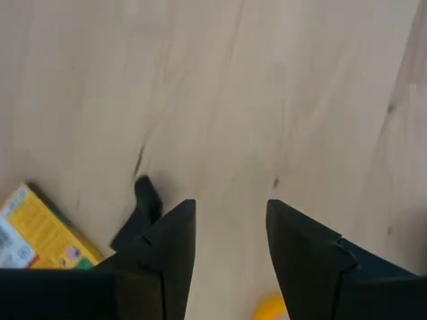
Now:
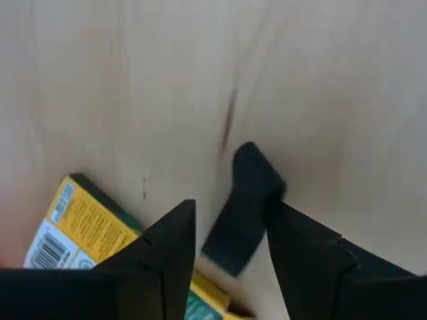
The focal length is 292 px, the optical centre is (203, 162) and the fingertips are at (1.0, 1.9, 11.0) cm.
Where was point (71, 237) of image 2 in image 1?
[16, 228]
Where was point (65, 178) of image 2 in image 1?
[20, 184]
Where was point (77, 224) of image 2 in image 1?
[23, 218]
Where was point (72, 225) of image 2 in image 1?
[19, 219]
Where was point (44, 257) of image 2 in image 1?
out of view
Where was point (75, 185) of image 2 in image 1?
[28, 190]
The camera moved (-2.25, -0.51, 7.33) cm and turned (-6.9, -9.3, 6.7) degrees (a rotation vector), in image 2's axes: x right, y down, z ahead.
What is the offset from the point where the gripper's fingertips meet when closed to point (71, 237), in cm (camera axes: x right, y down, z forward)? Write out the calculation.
In image 1: (16, 228)
Lens distortion: small
Without the rotation = (16, 228) rotated by (6.9, 9.3, -6.7) degrees = (86, 205)
Parallax in y = 205 - 237 = -32 px
Pixels from centre = 205 - 162 = 43 px
Depth = (focal length * move down - pixels from centre * move ahead) / parallax = (292 * (-0.51) - 43 * 7.33) / (-32) = (-148.92 - 315.19) / (-32) = -464.11 / (-32) = 14.5 cm
Right of the camera = (x - centre x) * depth / focal length = (71 - 203) * 14.5 / 292 = -6.6 cm
Down from the camera = (y - centre y) * depth / focal length = (237 - 162) * 14.5 / 292 = 3.7 cm
Offset = (right, down, depth) - fingertips = (-6.6, 3.7, 14.5) - (1.0, 1.9, 11.0) = (-7.6, 1.8, 3.5) cm
Between the fingers? no
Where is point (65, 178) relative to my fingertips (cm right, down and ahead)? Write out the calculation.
In image 1: (20, 184)
Lens distortion: small, but the parallax is too slight for a reliable depth
Depth by eye: about 13.8 cm
Right of the camera = (x - centre x) * depth / focal length = (65 - 203) * 13.8 / 292 = -6.5 cm
Down from the camera = (y - centre y) * depth / focal length = (178 - 162) * 13.8 / 292 = 0.8 cm
Offset = (right, down, depth) - fingertips = (-6.5, 0.8, 13.8) - (1.0, 1.9, 11.0) = (-7.5, -1.1, 2.8) cm
Between the fingers? no
